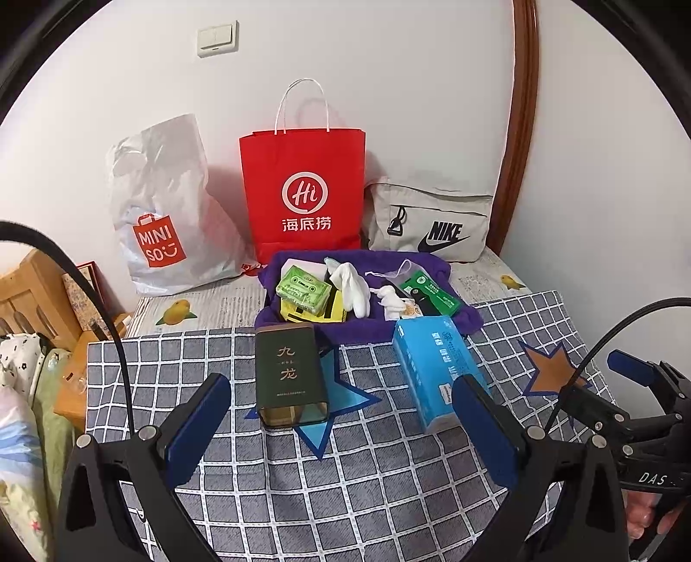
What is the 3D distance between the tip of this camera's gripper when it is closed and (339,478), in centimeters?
20.6

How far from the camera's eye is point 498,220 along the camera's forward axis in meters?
0.736

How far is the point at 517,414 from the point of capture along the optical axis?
0.963 ft

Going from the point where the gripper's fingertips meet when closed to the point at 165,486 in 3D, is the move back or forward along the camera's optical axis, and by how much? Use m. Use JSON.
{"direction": "back", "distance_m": 0.085}

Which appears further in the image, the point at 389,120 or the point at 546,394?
the point at 389,120

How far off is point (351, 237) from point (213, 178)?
358 mm

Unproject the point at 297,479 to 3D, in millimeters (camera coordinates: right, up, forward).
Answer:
(-49, -202, 248)

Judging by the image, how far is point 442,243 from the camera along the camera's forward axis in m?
0.560

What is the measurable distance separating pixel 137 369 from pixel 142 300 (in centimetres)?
19.5

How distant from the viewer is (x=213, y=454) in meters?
0.256

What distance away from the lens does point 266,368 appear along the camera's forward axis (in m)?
0.294

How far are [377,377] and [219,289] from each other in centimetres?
34.8

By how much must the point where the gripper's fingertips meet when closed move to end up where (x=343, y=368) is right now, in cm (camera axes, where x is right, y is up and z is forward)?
(0.4, -6.3, 24.0)

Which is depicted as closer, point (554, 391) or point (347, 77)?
point (554, 391)

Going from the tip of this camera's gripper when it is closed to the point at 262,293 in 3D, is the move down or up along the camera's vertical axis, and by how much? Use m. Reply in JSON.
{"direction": "up", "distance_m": 0.048}

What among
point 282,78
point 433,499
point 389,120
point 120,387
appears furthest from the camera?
point 389,120

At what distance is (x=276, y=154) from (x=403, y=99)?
354mm

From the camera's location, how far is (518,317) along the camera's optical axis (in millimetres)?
452

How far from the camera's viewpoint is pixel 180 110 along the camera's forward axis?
394 mm

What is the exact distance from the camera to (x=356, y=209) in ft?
1.662

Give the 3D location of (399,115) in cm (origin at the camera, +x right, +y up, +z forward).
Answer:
(14.0, 44.7, 51.7)

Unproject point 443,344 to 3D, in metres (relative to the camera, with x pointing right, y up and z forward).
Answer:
(0.137, -0.059, 0.334)

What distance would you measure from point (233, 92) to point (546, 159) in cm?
82.4

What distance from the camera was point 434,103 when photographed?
0.502m

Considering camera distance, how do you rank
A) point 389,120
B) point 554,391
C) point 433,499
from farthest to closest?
point 389,120 → point 554,391 → point 433,499

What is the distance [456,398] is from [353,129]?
0.555m

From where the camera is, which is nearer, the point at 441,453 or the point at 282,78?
the point at 441,453
